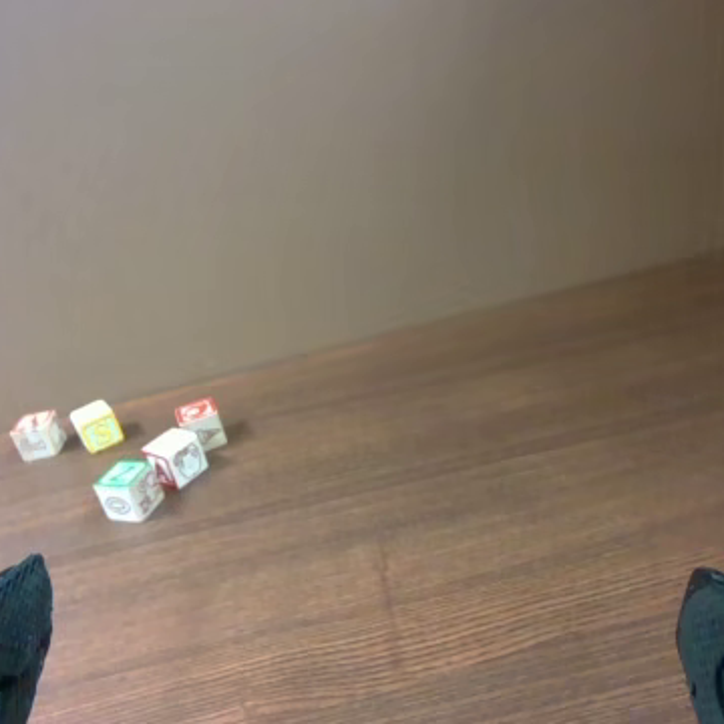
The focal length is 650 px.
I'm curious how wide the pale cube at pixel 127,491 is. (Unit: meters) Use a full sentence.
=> The real width of the pale cube at pixel 127,491 is roughly 0.04 meters.
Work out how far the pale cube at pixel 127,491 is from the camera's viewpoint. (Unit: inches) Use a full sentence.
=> Seen from the camera, the pale cube at pixel 127,491 lies at a depth of 17 inches.
